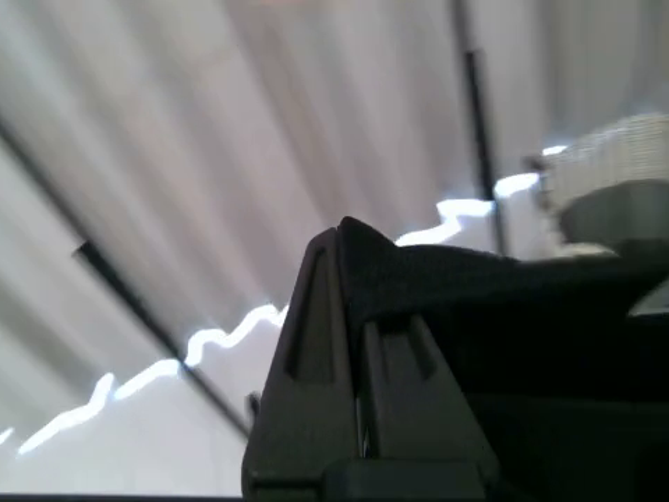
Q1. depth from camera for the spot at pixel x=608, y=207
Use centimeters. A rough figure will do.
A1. about 109 centimeters

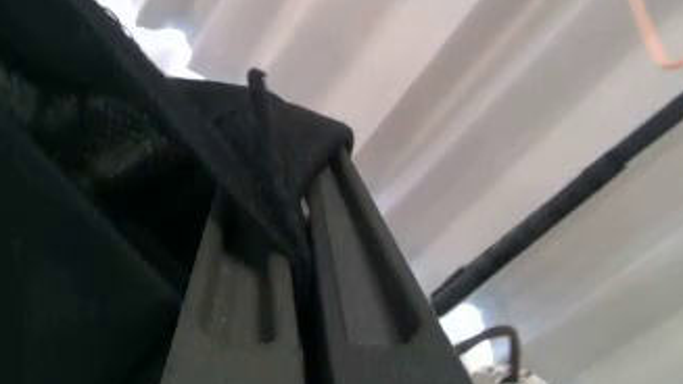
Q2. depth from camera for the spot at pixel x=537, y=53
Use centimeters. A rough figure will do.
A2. about 128 centimeters

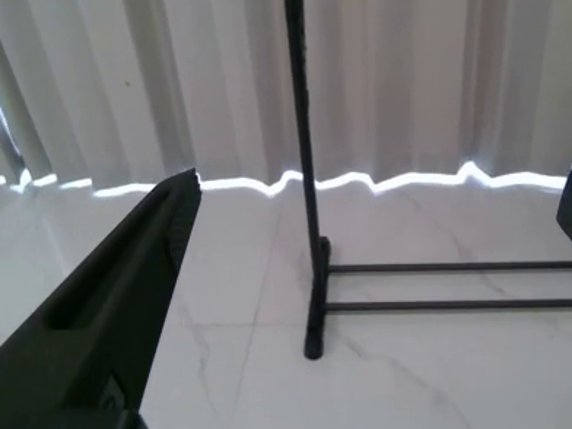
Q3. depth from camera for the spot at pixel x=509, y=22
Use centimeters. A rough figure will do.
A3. about 126 centimeters

